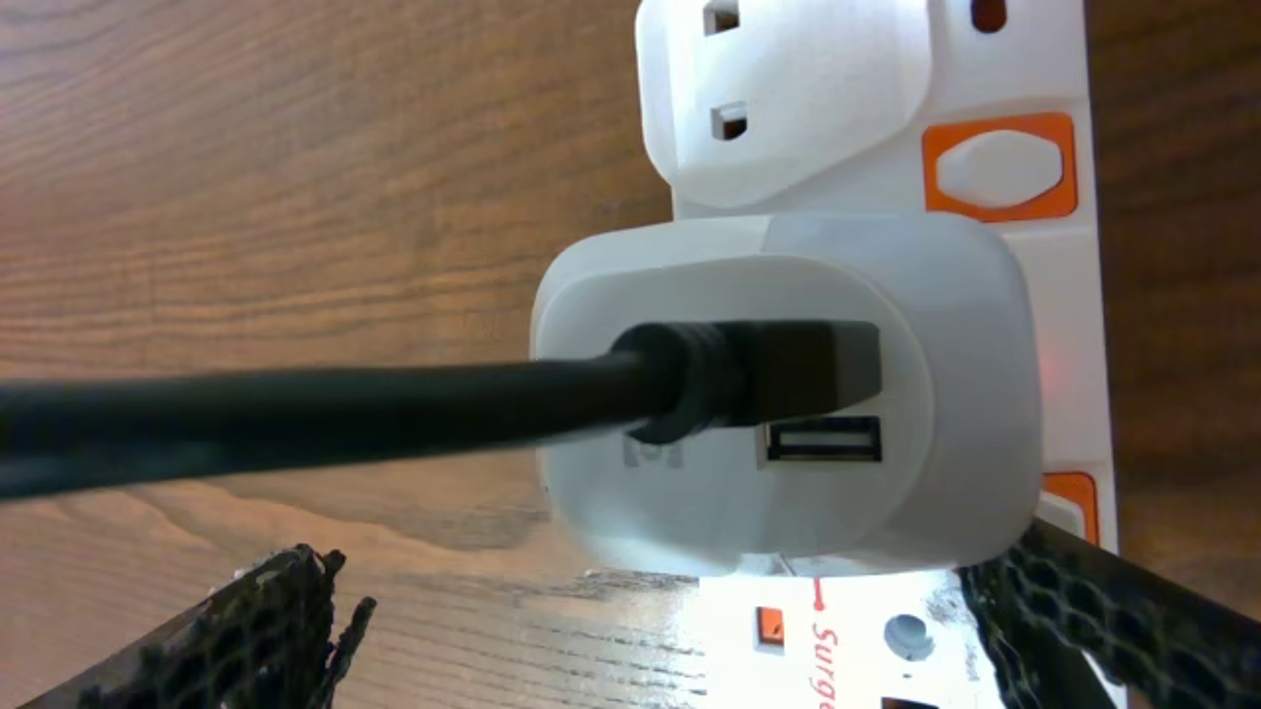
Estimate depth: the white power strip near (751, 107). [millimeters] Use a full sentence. The white power strip near (751, 107) has a depth from the camera of 105 mm.
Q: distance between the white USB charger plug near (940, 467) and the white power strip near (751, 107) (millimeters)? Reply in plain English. Straight-line distance, the white USB charger plug near (940, 467) to the white power strip near (751, 107): 65 mm.
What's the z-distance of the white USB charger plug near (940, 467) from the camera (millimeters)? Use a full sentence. Along the camera's viewing axis, the white USB charger plug near (940, 467) is 70 mm out.
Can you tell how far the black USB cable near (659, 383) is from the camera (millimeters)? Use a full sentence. From the look of it, the black USB cable near (659, 383) is 41 mm from the camera.
